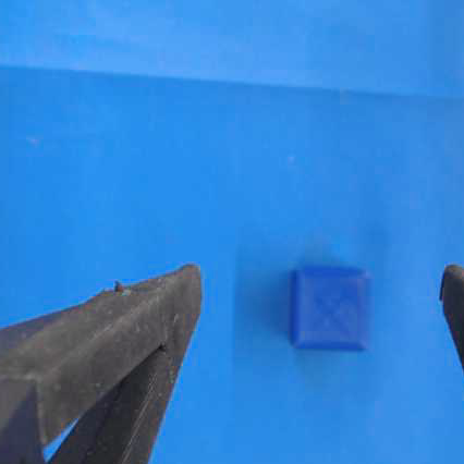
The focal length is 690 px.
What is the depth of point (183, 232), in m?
0.36
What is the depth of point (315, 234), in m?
0.37
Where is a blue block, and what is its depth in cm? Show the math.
Pixel: (329, 307)
Edges: (330, 265), (330, 349)
Span in pixels = 349 - 265 = 84 px
Actual span: about 4.0 cm
Distance from the camera = focal length * actual span / span in pixels = 690 * 4.0 / 84 = 32.9 cm
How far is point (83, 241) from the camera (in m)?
0.36
